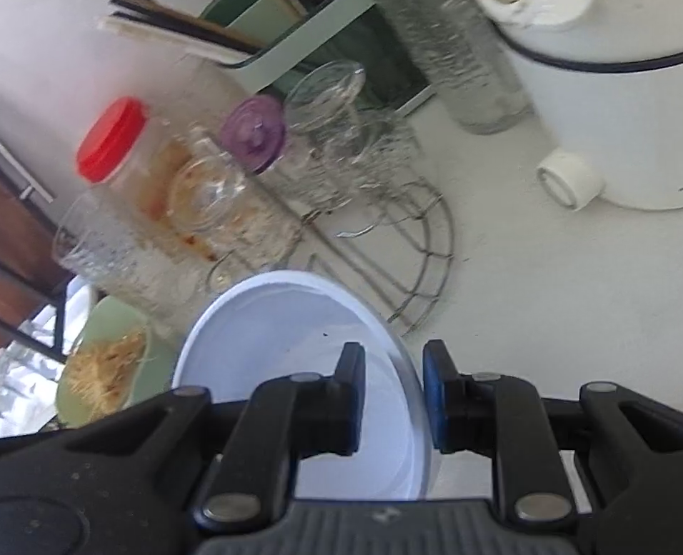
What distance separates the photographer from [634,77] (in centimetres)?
19.2

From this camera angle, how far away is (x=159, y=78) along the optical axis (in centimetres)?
44.7

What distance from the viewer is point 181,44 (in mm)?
366

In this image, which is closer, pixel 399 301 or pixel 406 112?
pixel 399 301

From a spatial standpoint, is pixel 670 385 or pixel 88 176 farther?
pixel 88 176

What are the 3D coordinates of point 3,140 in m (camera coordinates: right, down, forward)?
(-0.341, -0.125, 0.436)

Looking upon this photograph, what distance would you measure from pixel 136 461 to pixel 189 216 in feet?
0.996

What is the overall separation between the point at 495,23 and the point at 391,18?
9.8cm

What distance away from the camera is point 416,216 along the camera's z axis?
0.389 m

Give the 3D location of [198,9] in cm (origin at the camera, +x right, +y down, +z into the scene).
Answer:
(-13.6, -24.2, 42.9)

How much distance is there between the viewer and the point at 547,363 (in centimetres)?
28.6

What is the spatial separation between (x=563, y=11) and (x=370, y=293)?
25.1 centimetres

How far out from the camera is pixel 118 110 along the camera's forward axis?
437 millimetres

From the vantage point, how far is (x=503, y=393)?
0.298 ft

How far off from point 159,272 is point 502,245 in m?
0.277

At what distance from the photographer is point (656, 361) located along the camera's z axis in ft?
0.813

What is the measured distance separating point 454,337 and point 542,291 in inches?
2.49

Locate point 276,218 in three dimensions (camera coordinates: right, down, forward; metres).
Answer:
(-0.047, -0.042, 0.377)

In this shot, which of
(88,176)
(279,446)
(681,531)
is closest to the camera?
(681,531)

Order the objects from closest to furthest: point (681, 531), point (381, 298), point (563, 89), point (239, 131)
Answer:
point (681, 531) → point (563, 89) → point (239, 131) → point (381, 298)

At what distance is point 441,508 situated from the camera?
0.058 metres

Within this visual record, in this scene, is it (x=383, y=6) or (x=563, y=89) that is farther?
(x=383, y=6)

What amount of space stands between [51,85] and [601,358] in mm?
518
